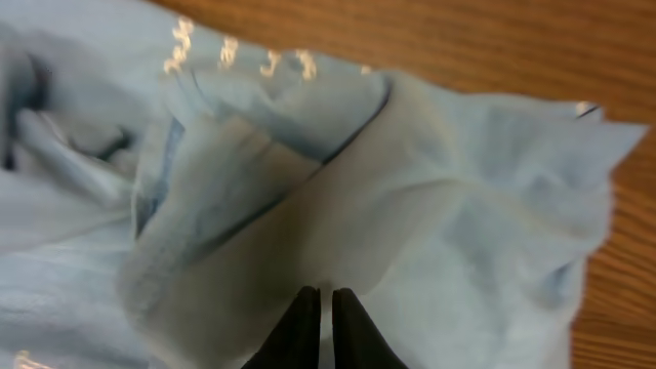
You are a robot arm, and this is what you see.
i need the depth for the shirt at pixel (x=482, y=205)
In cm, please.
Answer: 16.5 cm
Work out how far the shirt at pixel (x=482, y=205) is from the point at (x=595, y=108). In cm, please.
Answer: 8.4 cm
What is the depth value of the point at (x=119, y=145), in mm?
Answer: 148 mm
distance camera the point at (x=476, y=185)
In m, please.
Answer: 0.165 m
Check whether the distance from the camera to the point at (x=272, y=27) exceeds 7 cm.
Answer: yes
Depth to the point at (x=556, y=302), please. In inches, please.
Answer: 6.7 in
